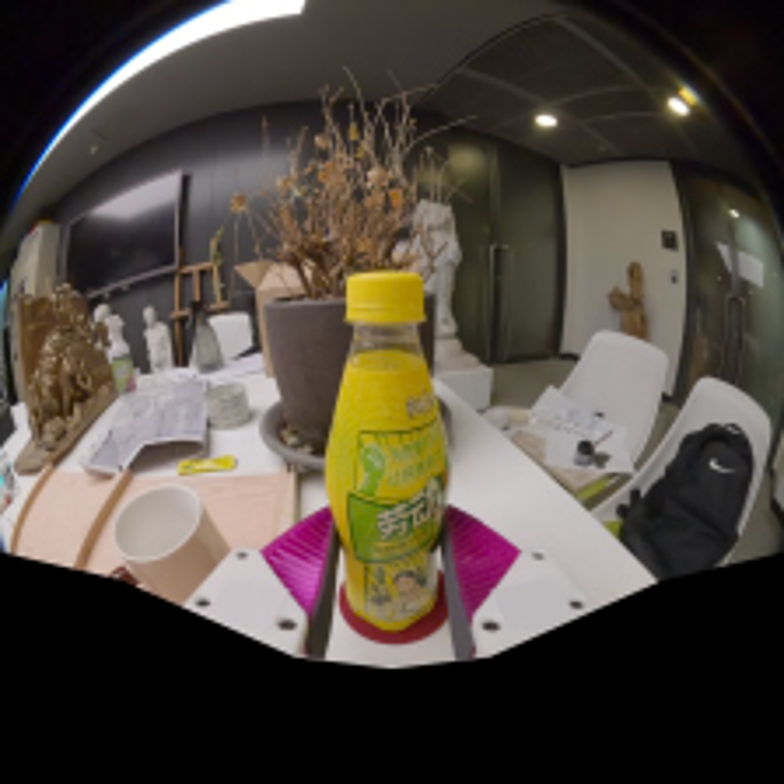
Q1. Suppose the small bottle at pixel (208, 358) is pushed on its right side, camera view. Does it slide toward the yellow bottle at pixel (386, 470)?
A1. no

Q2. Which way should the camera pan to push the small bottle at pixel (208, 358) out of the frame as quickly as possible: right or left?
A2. right

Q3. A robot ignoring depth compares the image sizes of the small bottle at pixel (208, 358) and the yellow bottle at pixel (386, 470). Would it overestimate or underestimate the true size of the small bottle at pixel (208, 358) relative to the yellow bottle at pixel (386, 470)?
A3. underestimate

